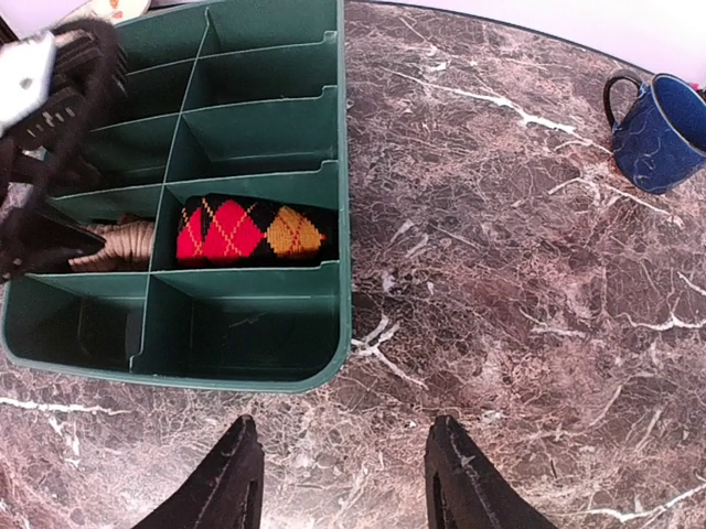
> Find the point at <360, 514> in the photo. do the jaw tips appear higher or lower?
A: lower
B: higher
B
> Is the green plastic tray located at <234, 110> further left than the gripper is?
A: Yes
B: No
A
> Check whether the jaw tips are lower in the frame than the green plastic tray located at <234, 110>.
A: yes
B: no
A
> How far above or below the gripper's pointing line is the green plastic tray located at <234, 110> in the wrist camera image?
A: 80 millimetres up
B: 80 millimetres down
A
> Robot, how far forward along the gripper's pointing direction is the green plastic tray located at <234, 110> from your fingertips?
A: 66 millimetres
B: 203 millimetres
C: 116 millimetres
B
